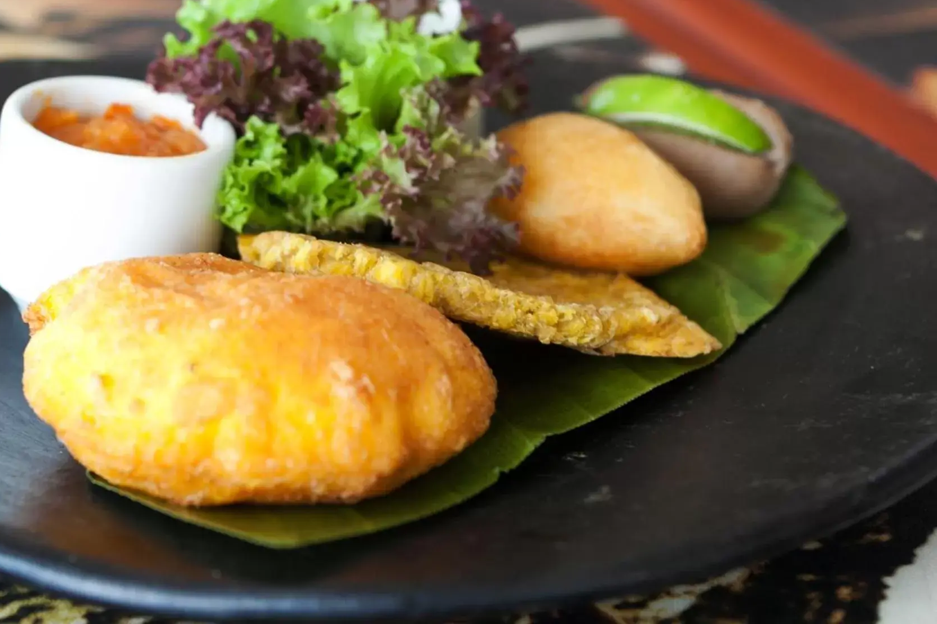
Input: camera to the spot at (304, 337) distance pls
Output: 15.1 inches.
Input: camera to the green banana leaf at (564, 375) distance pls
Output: 17.1 inches.
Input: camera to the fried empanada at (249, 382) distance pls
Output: 14.8 inches.
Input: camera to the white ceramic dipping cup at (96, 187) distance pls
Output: 18.0 inches.
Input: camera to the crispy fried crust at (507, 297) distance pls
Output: 16.8 inches.
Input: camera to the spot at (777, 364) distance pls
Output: 17.2 inches.
